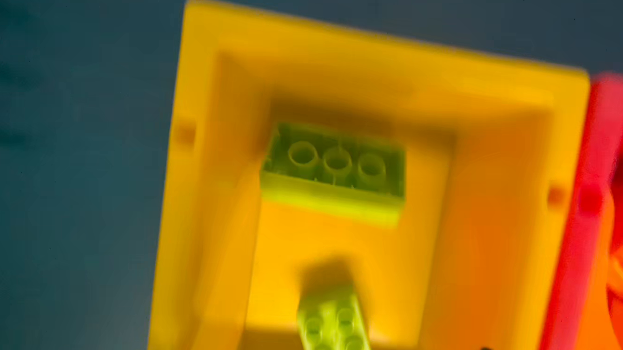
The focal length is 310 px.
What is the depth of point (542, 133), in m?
0.10
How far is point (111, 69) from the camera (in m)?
0.16
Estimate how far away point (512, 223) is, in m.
0.11
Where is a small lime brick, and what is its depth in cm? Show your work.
Location: (334, 330)
Edge pixels: (301, 340), (364, 324)
Size in the image = sqrt((364 - 301)**2 + (340 - 324)**2) = 65 px
Physical size ~ 3.2 cm
Distance from the camera = focal length * physical size / size in the image = 310 * 3.2 / 65 = 15.3 cm
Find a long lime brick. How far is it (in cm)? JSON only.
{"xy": [334, 168], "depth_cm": 13.5}
